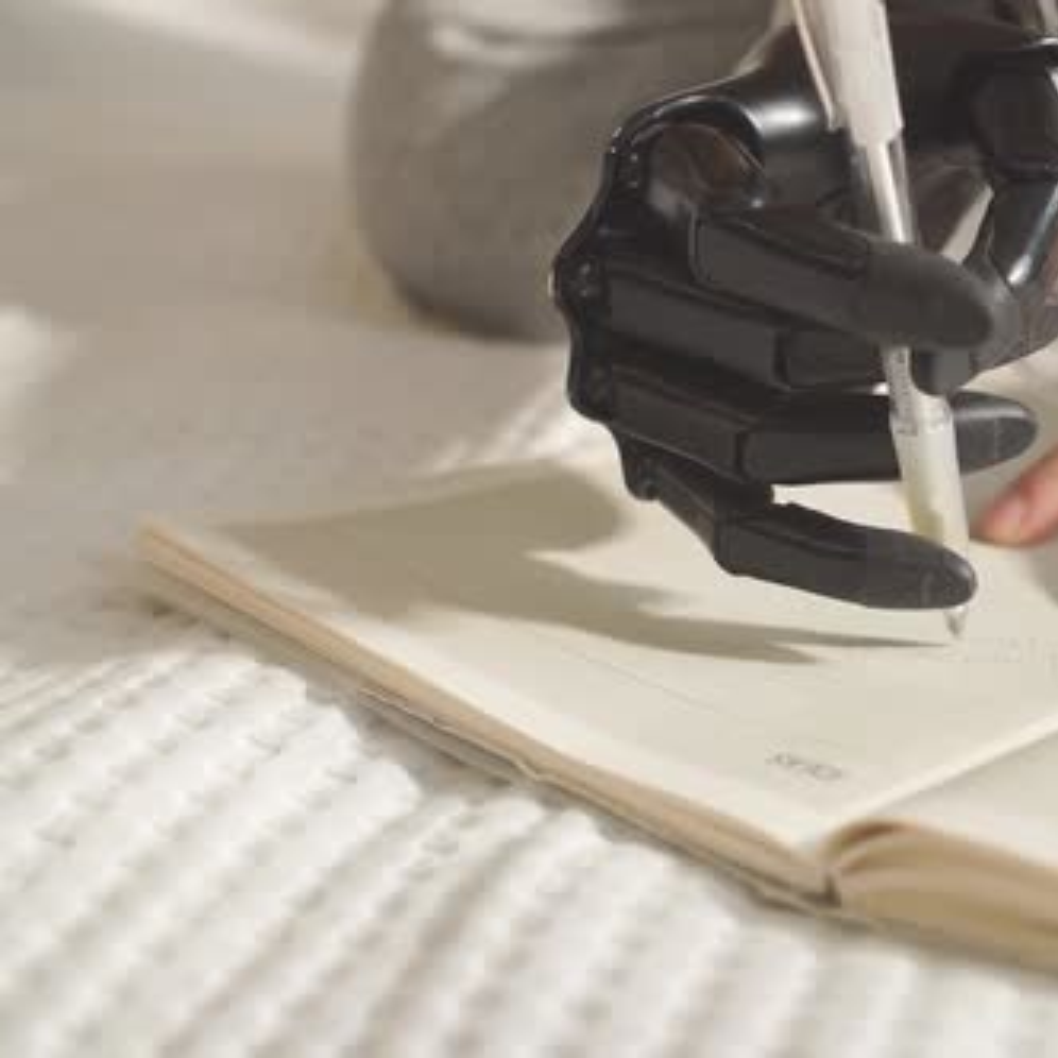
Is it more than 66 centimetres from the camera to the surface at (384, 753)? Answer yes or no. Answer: no
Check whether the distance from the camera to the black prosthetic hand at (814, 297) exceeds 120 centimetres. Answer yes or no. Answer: no
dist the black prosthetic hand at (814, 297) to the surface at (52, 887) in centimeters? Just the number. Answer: 15.7
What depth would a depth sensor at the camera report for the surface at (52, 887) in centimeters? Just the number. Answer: 47.7
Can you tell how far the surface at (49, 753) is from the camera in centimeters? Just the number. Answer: 50.9
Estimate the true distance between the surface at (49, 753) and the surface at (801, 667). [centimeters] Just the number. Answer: 13.1
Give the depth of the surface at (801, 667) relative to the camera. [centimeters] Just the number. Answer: 51.8
